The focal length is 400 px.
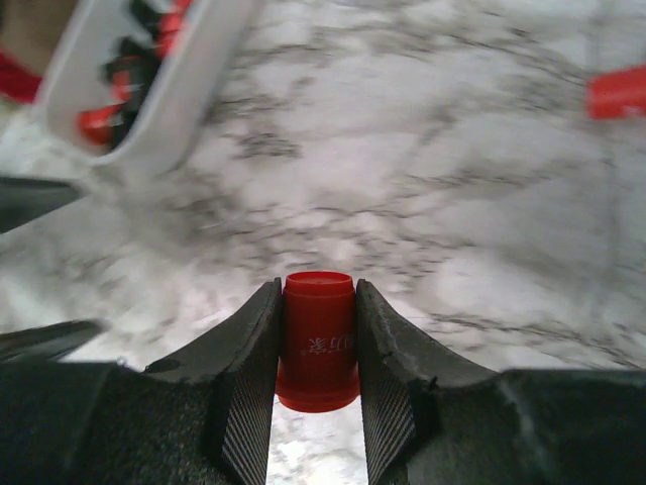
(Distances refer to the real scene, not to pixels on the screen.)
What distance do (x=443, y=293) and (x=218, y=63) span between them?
280mm

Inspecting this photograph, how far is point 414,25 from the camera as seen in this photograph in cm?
30.6

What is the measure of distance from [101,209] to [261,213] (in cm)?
20.1

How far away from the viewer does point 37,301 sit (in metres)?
0.42

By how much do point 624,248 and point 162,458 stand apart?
258 mm

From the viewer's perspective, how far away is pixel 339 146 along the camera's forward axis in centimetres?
31.0

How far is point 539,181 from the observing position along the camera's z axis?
246mm

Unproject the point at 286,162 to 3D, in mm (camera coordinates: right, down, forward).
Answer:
(-32, -68, 329)

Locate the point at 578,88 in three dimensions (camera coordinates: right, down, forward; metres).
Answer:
(0.160, -0.099, 0.247)

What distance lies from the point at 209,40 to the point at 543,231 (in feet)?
0.99

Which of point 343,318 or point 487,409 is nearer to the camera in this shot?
point 487,409

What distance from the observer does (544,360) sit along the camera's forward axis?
0.23 m

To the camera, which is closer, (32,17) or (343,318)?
(343,318)

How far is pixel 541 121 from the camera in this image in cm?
25.3

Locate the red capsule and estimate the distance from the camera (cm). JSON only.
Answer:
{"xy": [318, 338], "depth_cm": 12.5}

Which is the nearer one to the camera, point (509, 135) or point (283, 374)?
point (283, 374)

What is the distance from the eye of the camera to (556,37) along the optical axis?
0.852 ft

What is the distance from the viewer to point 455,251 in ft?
0.84
